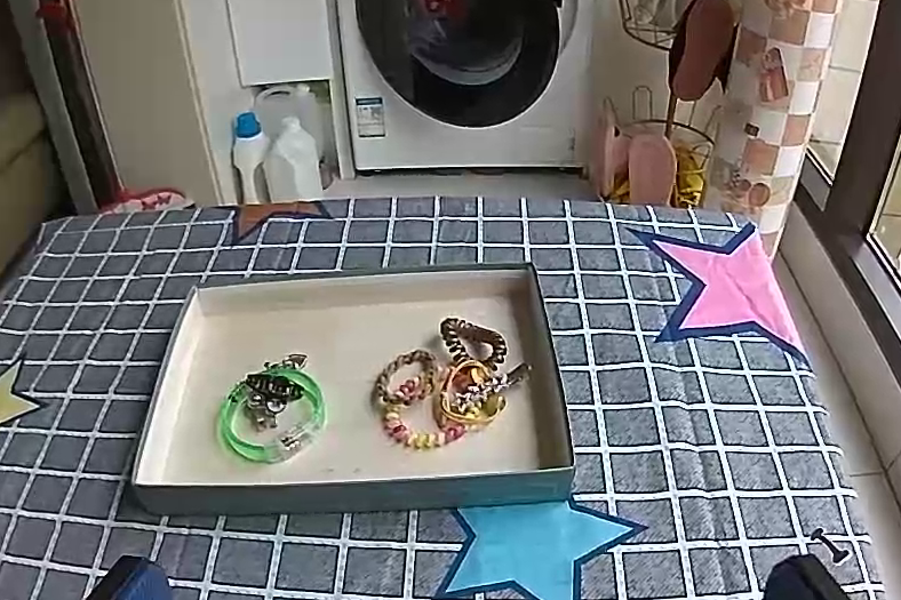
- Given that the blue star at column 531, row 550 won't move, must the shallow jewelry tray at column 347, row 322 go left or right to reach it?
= right
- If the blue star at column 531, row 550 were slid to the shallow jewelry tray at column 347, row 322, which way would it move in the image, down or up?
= up
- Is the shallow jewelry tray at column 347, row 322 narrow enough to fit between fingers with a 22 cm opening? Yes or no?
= no
